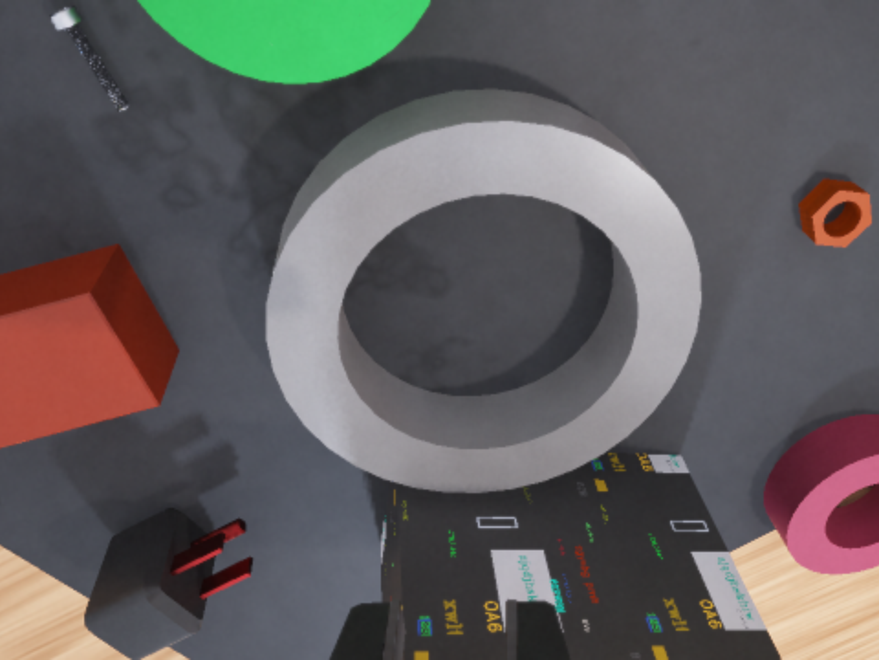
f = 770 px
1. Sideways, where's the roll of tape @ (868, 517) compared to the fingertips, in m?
right by 0.141 meters
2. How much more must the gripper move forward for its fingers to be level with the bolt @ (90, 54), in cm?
8.8 centimeters
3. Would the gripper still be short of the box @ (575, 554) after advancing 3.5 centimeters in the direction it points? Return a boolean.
true
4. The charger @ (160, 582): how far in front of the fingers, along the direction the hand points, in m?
0.057 meters
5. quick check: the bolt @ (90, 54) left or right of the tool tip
left
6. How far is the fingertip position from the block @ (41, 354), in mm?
116 millimeters
